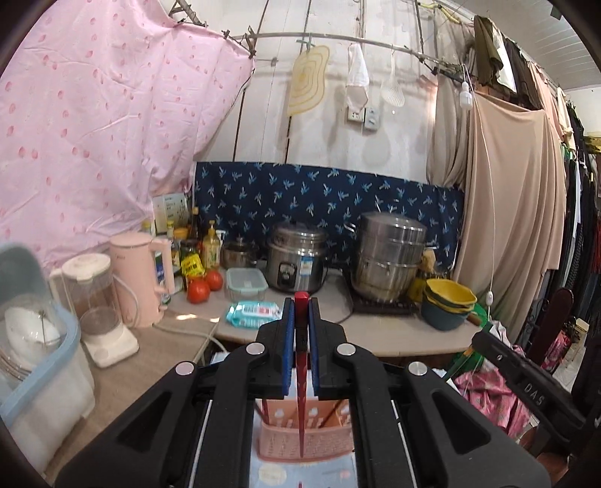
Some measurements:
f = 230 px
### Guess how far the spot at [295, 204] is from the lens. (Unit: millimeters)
1109

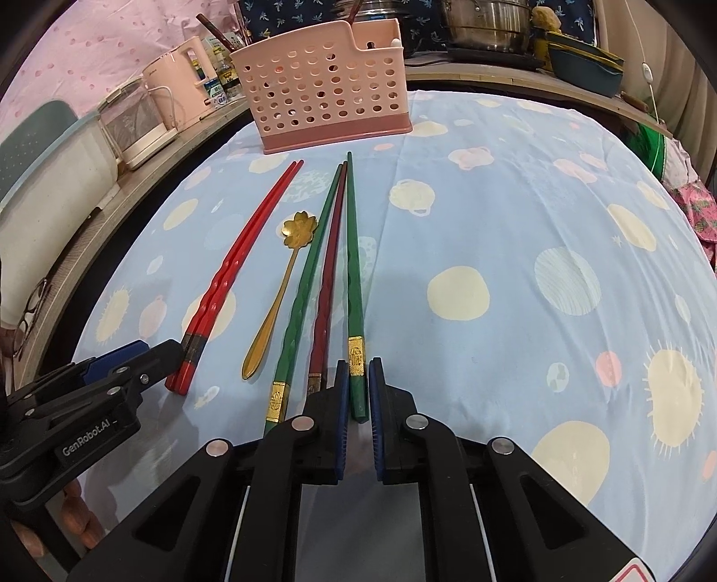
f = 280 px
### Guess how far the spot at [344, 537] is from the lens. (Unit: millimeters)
83

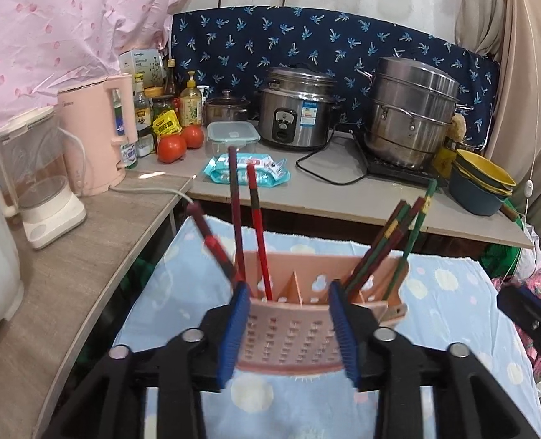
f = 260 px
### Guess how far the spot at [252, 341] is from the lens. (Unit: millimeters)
235

